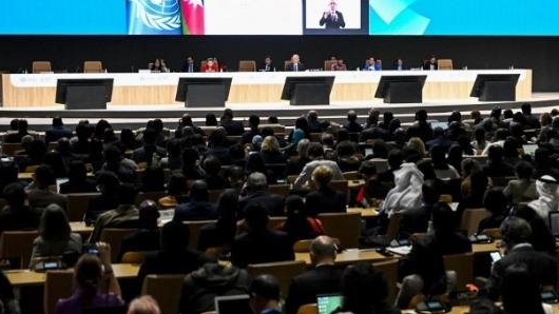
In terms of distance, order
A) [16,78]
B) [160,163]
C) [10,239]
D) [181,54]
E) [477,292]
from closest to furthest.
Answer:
[477,292]
[10,239]
[160,163]
[16,78]
[181,54]

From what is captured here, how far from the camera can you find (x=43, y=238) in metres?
6.67

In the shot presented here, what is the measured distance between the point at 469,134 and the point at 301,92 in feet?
21.0

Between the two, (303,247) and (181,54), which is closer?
(303,247)

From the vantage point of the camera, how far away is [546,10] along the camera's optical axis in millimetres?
24164

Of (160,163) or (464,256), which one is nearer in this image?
(464,256)

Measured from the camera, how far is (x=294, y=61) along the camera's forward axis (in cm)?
2128

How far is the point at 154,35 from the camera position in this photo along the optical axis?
21366 millimetres

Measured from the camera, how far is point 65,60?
2147 cm

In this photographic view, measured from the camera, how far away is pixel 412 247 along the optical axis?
20.7 feet

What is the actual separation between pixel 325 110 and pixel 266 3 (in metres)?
3.74

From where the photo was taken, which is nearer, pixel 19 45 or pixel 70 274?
pixel 70 274

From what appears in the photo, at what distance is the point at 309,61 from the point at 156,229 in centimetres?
1664

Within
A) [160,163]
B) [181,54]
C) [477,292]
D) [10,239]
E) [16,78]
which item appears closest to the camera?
[477,292]

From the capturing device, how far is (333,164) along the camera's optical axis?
32.0 feet

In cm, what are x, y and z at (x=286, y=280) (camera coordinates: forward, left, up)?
(635, -5, -82)

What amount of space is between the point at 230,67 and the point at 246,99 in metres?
2.32

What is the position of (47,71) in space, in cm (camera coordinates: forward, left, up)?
(2070, 504, 187)

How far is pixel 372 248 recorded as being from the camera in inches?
304

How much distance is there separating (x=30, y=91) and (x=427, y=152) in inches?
378

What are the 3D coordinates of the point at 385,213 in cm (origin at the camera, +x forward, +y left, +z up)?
(893, -99, -53)

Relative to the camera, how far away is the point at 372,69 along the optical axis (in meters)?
22.0

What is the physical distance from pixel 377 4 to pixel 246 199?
15190 mm
